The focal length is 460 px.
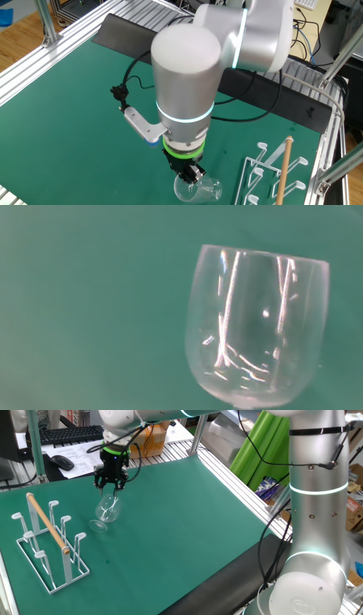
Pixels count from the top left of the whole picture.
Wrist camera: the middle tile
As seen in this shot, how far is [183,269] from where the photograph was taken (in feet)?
1.121

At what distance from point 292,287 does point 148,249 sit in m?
0.109

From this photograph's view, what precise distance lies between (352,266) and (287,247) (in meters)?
0.047

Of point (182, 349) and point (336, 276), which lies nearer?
point (336, 276)

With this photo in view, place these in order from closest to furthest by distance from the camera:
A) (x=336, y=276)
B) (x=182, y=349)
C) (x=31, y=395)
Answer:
(x=336, y=276) → (x=182, y=349) → (x=31, y=395)

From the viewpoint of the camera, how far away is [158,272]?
346 mm

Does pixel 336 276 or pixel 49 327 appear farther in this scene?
pixel 49 327

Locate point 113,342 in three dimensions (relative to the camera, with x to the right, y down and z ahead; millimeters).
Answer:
(-51, 26, 354)

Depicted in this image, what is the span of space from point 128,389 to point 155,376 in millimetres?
23

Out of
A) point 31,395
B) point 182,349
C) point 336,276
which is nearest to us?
point 336,276

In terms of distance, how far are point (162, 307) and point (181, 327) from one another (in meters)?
0.021

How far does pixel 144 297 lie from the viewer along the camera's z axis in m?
0.348

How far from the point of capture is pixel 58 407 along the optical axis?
1.193ft

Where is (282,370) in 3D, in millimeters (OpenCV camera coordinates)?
(71, 44, 323)

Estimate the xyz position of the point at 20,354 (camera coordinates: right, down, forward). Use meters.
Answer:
(-0.123, 0.036, 0.369)

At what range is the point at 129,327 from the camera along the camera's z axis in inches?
13.81

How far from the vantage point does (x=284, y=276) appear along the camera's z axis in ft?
1.052

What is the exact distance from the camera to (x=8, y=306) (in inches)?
14.57

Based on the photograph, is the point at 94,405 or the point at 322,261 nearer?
the point at 322,261

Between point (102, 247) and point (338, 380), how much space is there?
0.198 metres

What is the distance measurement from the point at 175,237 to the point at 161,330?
7.0 cm

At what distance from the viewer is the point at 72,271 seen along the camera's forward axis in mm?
359

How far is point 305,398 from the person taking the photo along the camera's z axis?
1.067 feet
